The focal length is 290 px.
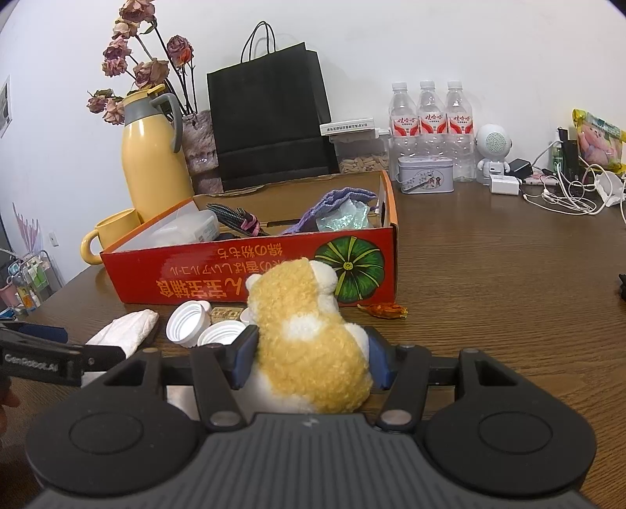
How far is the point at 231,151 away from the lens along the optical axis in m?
0.608

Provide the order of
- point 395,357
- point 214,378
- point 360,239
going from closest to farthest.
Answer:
point 214,378 < point 395,357 < point 360,239

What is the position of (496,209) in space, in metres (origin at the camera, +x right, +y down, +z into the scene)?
(0.298, -0.084, 0.399)

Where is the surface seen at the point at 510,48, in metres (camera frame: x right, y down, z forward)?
(0.461, -0.493, 0.418)

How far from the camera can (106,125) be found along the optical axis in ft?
2.532

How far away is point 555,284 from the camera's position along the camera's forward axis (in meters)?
0.212

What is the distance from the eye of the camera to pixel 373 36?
0.505 meters

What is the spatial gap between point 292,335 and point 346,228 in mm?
188

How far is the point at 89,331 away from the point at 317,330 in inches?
12.30

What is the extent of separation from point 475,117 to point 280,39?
496 millimetres

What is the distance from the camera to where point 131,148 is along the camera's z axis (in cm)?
47.4

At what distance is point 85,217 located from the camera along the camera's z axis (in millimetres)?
1005

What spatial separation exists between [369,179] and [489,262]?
211mm

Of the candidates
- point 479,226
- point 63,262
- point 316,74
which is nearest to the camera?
point 479,226

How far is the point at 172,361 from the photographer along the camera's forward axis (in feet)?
0.289

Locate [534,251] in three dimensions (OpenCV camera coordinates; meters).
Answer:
(0.261, -0.012, 0.270)

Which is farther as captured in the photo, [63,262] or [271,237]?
[63,262]

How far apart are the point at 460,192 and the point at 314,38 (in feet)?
1.574

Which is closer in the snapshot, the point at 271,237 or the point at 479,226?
the point at 271,237

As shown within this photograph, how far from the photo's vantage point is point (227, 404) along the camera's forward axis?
0.200 ft

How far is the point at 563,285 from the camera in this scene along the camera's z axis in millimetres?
206

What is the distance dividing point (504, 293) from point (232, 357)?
0.236m

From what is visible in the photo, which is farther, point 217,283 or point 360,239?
point 217,283
